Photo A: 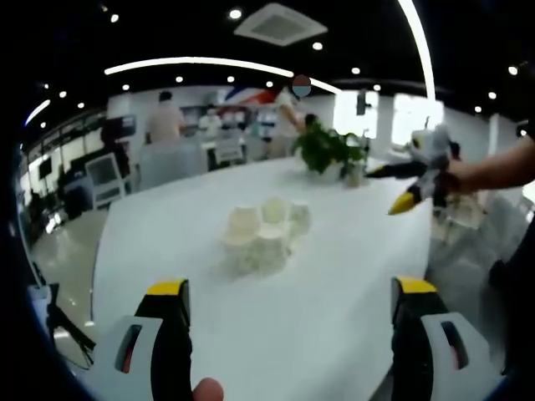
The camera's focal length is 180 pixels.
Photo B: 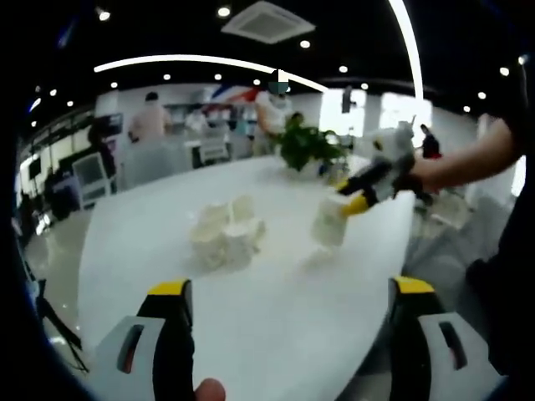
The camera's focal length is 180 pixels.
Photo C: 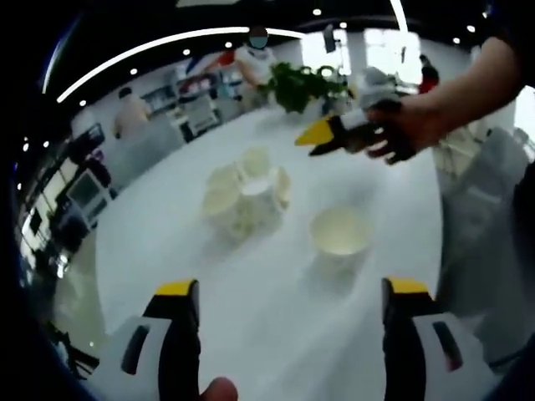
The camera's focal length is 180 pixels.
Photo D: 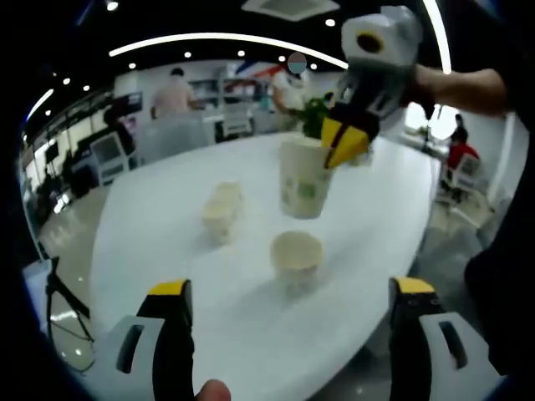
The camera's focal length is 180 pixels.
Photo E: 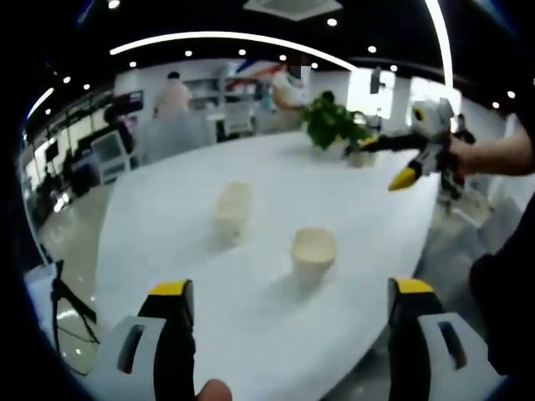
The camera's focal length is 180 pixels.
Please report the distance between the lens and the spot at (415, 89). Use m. 3.16 meters
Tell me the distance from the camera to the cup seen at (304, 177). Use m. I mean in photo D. 0.17 meters
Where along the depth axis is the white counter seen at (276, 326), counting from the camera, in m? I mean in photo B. 0.24 meters
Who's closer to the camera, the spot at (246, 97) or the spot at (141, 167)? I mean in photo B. The spot at (141, 167)
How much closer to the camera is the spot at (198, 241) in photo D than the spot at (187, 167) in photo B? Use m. 0.64 meters
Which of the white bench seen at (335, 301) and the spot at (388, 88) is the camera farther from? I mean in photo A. The spot at (388, 88)
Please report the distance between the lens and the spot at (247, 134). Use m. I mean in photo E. 2.92 meters
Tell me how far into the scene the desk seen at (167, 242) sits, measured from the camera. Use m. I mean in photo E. 0.36 meters
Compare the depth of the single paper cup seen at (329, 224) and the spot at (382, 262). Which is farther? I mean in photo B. The spot at (382, 262)
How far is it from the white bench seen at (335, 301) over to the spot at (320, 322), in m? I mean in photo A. 0.06 meters
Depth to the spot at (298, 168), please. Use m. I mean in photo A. 1.20 meters
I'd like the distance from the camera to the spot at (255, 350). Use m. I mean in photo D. 0.19 meters
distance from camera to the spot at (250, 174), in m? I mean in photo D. 0.68 meters
